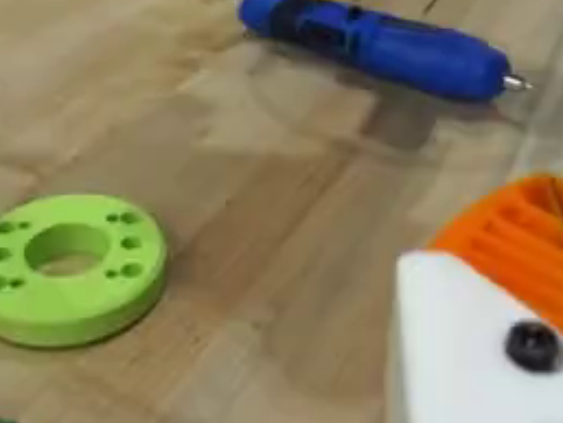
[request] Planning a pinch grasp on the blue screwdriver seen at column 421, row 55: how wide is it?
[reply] roughly 1.6 in
